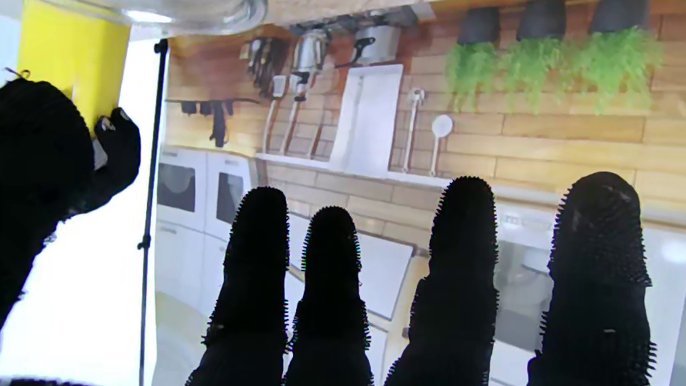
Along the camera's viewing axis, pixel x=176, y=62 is 112 cm out.
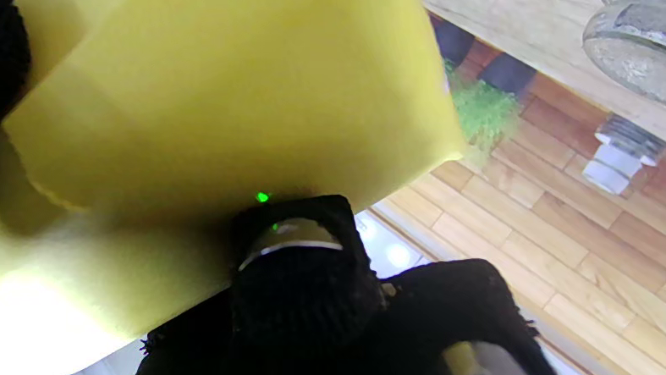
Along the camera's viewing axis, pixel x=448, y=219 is 58 cm out.
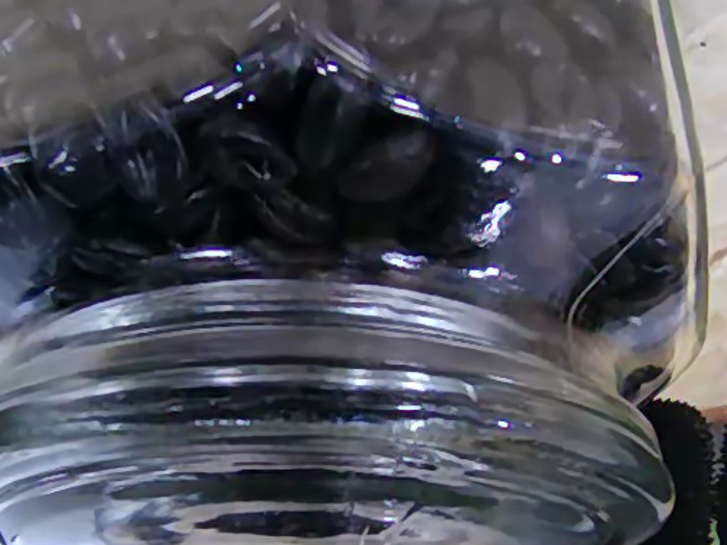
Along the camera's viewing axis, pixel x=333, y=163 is 7 cm out.
